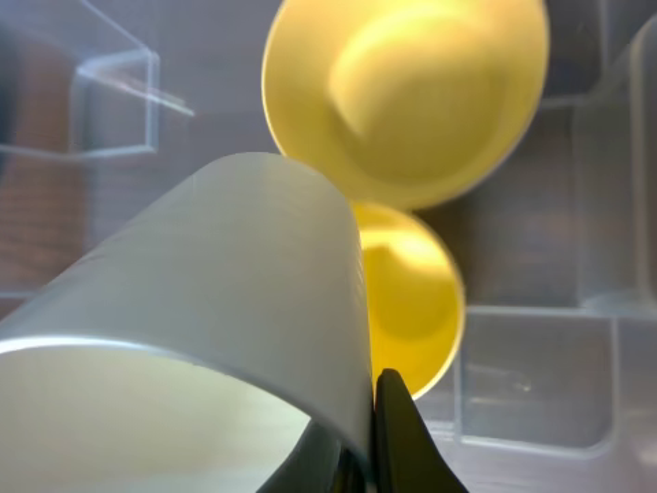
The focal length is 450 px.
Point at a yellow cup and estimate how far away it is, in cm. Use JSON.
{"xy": [404, 77], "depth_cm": 22.8}
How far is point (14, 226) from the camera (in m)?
0.349
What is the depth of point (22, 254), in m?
0.345
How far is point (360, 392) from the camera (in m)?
0.078
